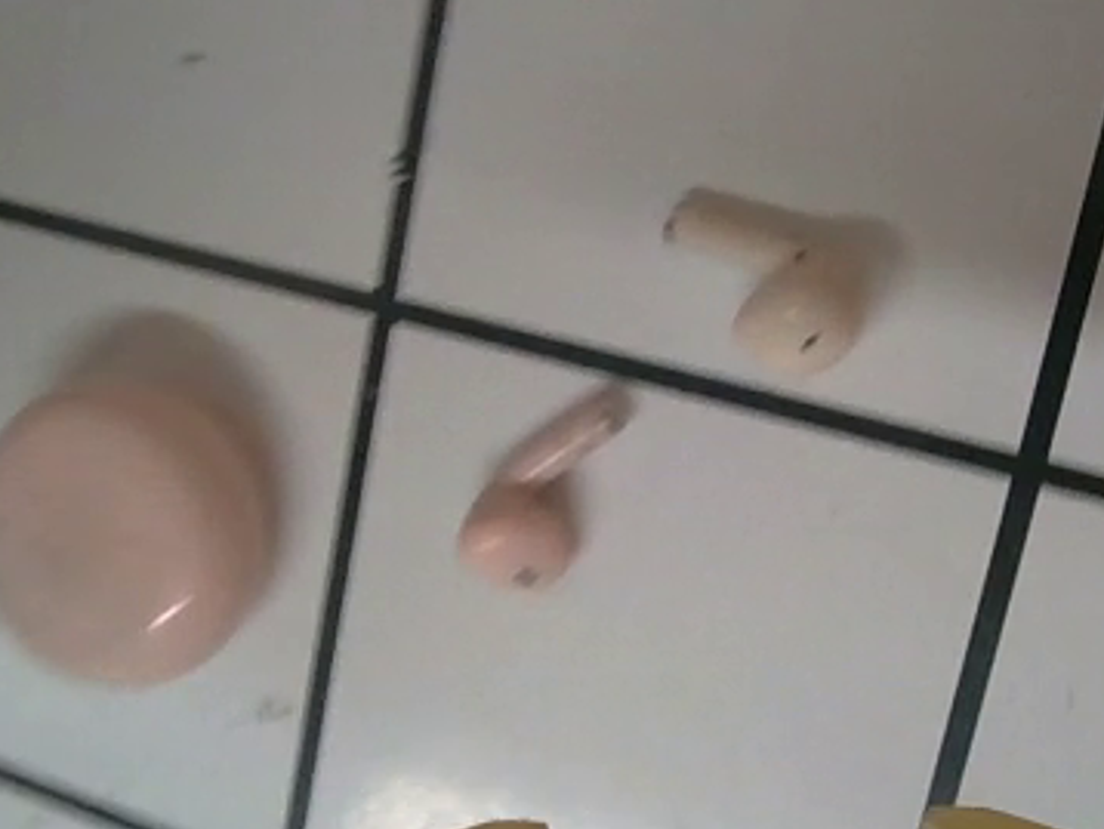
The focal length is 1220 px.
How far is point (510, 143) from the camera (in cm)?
18.1
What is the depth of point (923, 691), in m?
0.171
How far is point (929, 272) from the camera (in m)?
0.166
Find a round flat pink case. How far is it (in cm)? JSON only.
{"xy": [127, 497], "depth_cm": 18.5}
